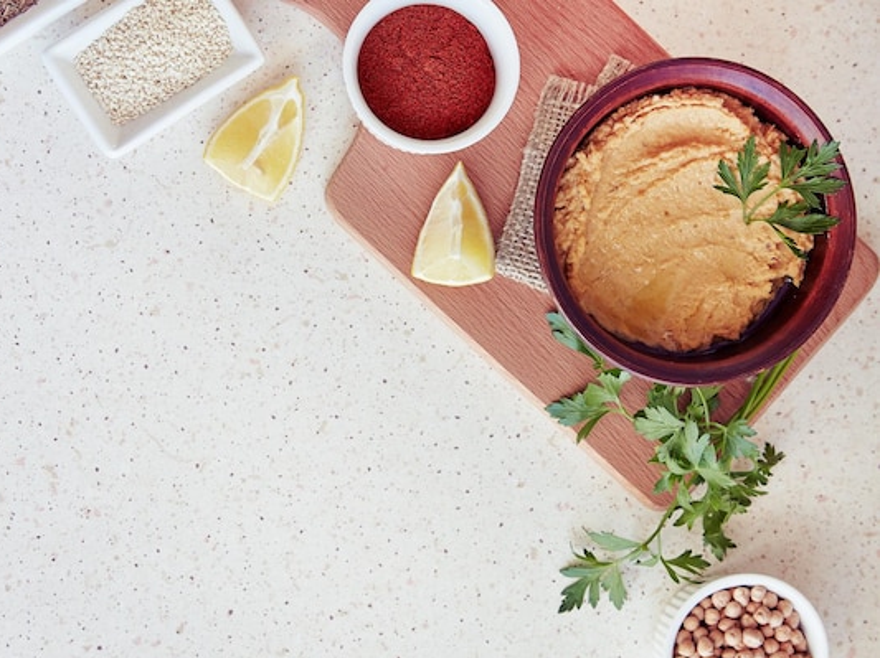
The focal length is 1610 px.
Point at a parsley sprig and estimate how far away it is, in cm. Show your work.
Location: (686, 465)
Edge pixels: (619, 607), (692, 390)
Apparent size = √((692 - 619)² + (607 - 390)²) = 229 px
Actual size ≈ 11.7 cm
Distance = focal length · actual size / apparent size = 1610 · 11.7 / 229 = 82.3 cm
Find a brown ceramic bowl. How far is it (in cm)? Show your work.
Location: (786, 309)
Edge pixels: (654, 65), (750, 371)
Apparent size = √((750 - 654)² + (371 - 65)²) = 321 px
Actual size ≈ 15.0 cm
Distance = focal length · actual size / apparent size = 1610 · 15.0 / 321 = 75.2 cm
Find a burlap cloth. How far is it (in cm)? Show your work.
Location: (532, 167)
Edge pixels: (506, 276), (613, 55)
Apparent size = √((613 - 506)² + (276 - 55)²) = 246 px
Actual size ≈ 12.6 cm
Distance = focal length · actual size / apparent size = 1610 · 12.6 / 246 = 82.5 cm
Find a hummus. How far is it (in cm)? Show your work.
Location: (671, 225)
Edge pixels: (654, 96), (687, 350)
Apparent size = √((687 - 654)² + (350 - 96)²) = 256 px
Actual size ≈ 12.1 cm
Distance = focal length · actual size / apparent size = 1610 · 12.1 / 256 = 76.1 cm
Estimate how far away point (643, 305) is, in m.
0.764
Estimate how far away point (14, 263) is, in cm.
88.6
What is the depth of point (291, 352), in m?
0.885
